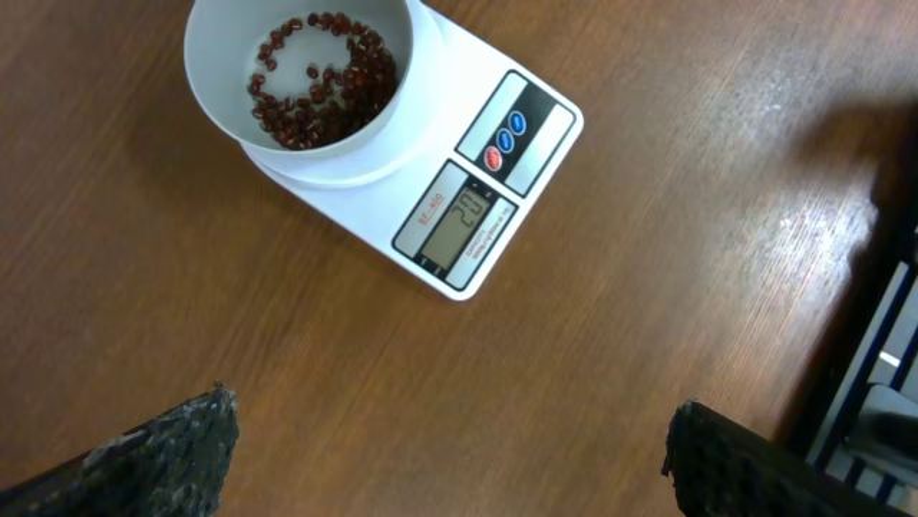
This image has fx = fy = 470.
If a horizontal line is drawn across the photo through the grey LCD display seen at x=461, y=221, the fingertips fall below it.
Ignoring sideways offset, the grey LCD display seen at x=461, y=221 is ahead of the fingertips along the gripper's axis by 8 in.
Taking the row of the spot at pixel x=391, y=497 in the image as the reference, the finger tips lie above it.
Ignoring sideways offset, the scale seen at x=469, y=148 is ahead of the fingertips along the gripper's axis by 9 in.
